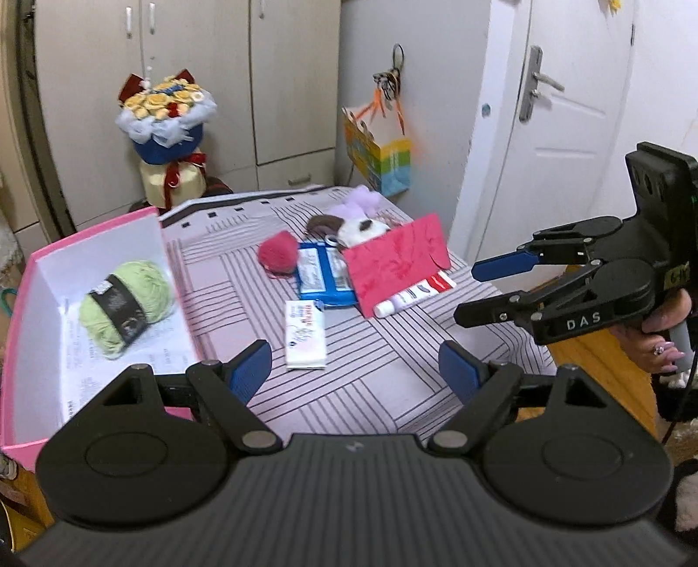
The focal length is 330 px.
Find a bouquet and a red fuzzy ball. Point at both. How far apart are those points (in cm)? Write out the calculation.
Bouquet: at (165, 113), depth ≈ 61.3 cm
Red fuzzy ball: at (277, 253), depth ≈ 42.2 cm
Difference across the image ≈ 48.7 cm
Depth difference = 61.3 - 42.2 = 19.1 cm
Total distance = sqrt(difference across the image^2 + depth difference^2) = sqrt(48.7^2 + 19.1^2) = 52.3 cm
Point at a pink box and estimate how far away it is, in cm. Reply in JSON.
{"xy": [96, 230], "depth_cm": 32.2}
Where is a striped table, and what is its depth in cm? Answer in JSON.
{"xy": [349, 393], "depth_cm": 31.3}
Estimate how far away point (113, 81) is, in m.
0.641
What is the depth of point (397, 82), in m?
0.848
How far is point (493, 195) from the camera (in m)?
0.873
